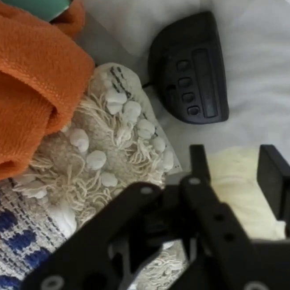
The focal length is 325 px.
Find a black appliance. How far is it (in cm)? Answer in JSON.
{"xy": [191, 69], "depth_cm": 26.8}
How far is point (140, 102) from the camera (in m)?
0.23
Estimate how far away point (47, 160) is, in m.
0.23
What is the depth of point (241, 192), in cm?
40.8
